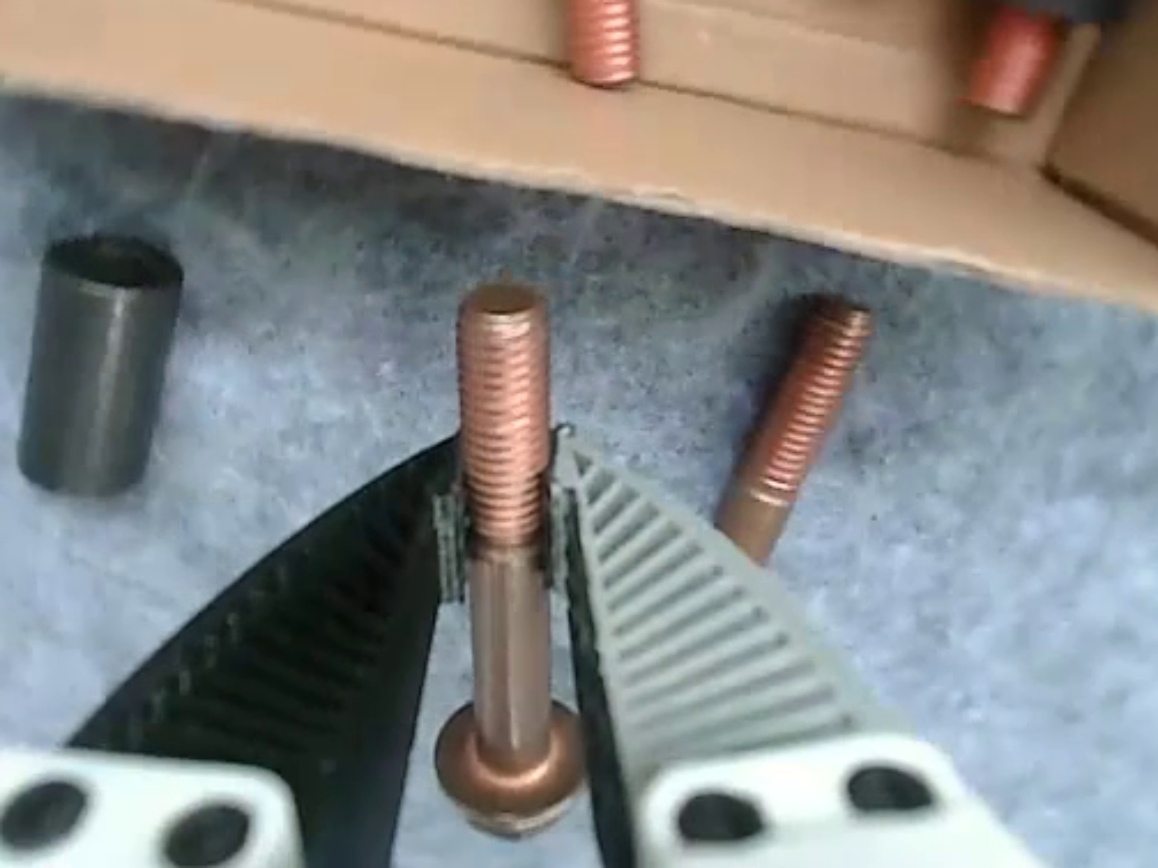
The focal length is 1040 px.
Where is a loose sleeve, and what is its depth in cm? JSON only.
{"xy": [100, 364], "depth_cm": 13.9}
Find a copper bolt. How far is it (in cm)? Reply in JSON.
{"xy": [507, 369], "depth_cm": 11.0}
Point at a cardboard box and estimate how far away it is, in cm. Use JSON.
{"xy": [468, 100], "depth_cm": 11.1}
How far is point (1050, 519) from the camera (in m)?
0.164
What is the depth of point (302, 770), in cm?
8.2
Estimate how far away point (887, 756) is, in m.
0.077
